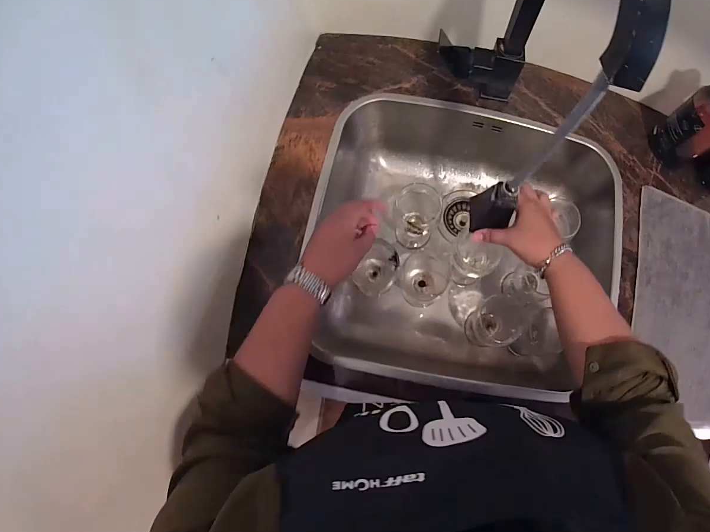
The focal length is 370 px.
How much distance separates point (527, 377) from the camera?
51.7 cm

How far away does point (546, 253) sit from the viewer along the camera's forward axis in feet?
1.26

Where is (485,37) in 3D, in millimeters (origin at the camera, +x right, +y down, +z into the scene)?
(210, -403, 509)

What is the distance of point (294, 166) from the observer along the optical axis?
0.54 meters

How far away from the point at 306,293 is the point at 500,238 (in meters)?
0.24

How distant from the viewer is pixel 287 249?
20.22 inches

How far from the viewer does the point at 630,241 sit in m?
0.45

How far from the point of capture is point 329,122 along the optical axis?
54.6 centimetres

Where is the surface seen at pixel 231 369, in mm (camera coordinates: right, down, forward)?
(-130, 104, 349)

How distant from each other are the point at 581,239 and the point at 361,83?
462mm

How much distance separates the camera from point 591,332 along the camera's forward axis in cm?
31.0

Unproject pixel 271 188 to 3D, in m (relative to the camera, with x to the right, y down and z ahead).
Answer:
(-0.129, -0.119, 0.539)

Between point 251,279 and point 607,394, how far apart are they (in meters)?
0.47

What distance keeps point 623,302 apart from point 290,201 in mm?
527

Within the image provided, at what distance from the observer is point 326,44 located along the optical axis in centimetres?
58.0

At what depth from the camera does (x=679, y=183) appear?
1.493ft

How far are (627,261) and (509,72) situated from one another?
1.122 feet

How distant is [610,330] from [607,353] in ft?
0.11
